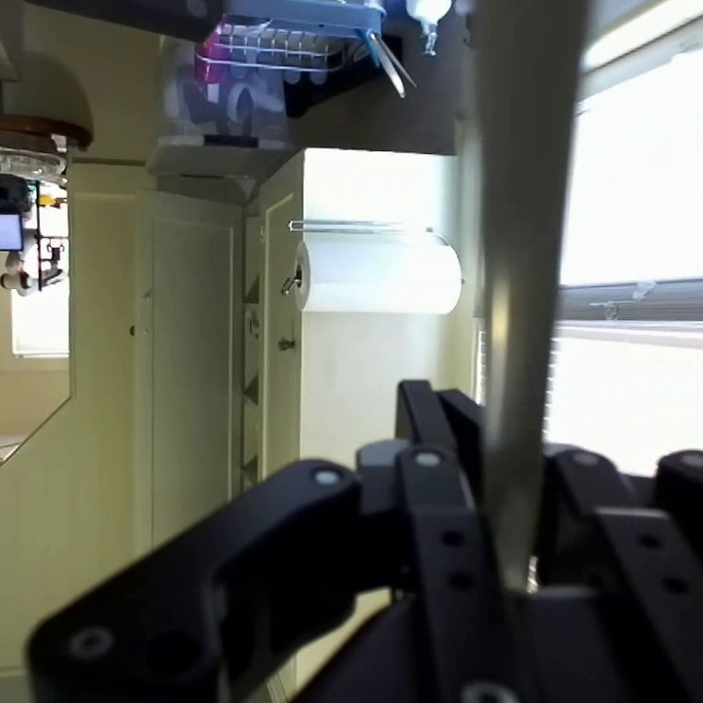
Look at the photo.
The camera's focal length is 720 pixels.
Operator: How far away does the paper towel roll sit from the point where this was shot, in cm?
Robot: 129 centimetres
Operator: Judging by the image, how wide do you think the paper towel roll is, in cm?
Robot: 15 centimetres
